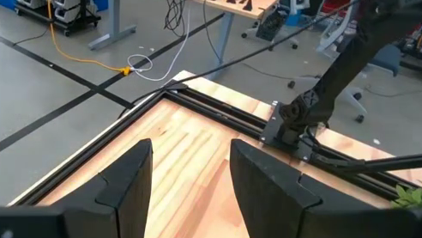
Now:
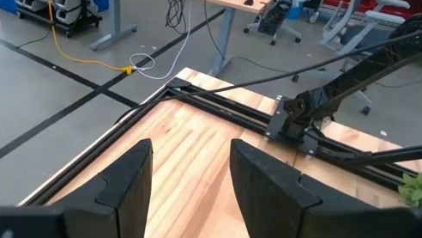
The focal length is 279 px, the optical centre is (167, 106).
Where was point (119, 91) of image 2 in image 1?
[116, 91]
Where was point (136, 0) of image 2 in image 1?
[136, 1]
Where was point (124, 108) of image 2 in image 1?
[120, 109]
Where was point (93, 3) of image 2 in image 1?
[93, 3]
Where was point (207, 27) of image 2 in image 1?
[205, 31]
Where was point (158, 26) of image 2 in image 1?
[156, 27]
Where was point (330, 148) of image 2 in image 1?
[324, 155]
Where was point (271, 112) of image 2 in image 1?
[266, 118]
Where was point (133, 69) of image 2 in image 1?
[130, 70]
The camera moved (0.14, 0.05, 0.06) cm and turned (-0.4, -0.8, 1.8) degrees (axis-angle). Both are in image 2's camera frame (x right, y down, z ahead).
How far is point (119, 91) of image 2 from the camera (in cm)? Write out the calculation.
In image 1: (116, 91)
Lens distortion: small
With the camera's turn undone = (116, 91) rotated by (0.4, 0.8, -1.8) degrees = (120, 91)
Parallax in x = 120 - 119 = 1 px, too small to triangulate
Depth ≈ 236.6 cm
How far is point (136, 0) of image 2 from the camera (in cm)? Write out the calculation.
In image 1: (136, 1)
Lens distortion: small
With the camera's turn undone = (136, 1) rotated by (0.4, 0.8, -1.8) degrees = (137, 0)
Parallax in x = 137 - 136 = 1 px, too small to triangulate
Depth ≈ 426.6 cm
